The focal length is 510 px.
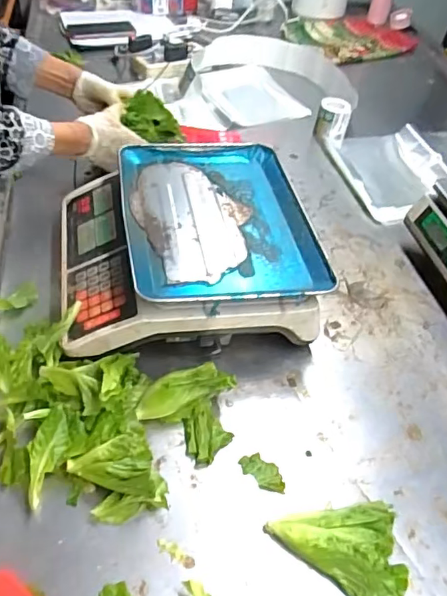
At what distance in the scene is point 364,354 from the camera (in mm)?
689

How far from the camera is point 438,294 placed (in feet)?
2.640

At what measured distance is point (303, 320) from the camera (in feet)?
2.062

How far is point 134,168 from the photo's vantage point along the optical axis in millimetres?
751

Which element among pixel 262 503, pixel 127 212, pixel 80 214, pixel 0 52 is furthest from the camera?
pixel 0 52

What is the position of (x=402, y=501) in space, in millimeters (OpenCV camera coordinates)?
(190, 219, 539)

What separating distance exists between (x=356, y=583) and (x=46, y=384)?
375 millimetres

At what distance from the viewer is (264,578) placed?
47.0cm

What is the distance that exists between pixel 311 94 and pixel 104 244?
857mm

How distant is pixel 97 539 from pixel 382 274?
56.9 centimetres

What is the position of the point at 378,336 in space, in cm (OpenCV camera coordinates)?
(20.9, 5.6, 71.3)

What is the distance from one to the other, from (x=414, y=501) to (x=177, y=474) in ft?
0.833

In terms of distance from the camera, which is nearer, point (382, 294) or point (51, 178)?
point (382, 294)

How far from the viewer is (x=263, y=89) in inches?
53.30

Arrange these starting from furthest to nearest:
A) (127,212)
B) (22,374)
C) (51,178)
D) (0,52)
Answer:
(51,178) → (0,52) → (127,212) → (22,374)

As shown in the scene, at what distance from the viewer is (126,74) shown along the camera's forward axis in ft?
4.216

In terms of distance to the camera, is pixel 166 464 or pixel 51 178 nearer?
pixel 166 464

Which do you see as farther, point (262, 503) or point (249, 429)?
point (249, 429)

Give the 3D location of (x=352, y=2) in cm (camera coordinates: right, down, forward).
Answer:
(38.9, -90.1, 170.9)

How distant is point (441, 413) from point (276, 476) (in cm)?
23.5

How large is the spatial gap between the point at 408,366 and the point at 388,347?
3.6 centimetres

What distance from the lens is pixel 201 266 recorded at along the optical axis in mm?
617

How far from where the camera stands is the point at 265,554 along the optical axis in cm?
48.7
